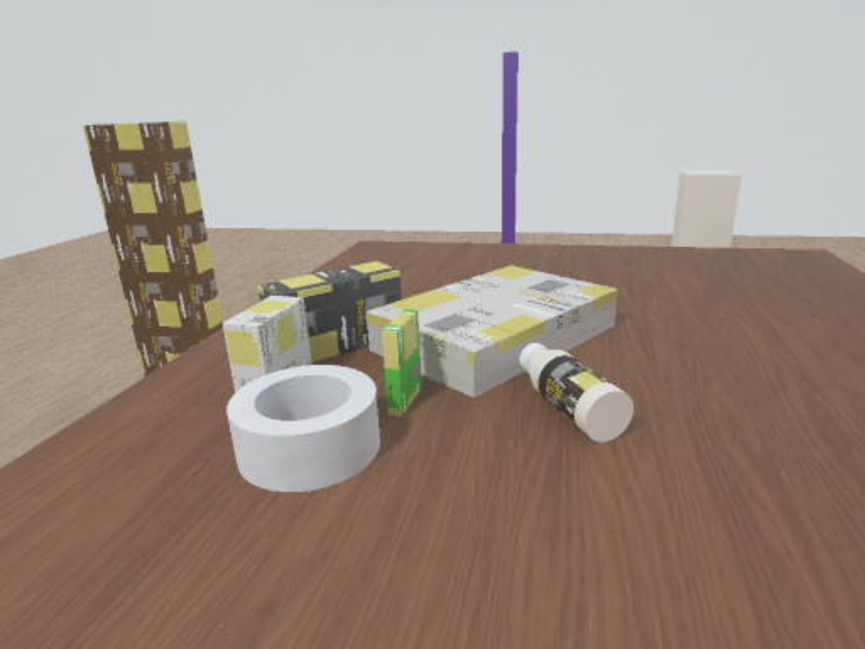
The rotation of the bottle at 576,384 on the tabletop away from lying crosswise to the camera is 71°.
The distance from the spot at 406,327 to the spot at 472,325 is 3.9 inches.
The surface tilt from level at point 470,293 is 0°.
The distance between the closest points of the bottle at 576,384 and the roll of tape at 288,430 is 5.8 inches.
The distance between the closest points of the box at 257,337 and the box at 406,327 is 4.2 inches.
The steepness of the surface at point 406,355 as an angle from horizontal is 90°.
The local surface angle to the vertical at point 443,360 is 0°.
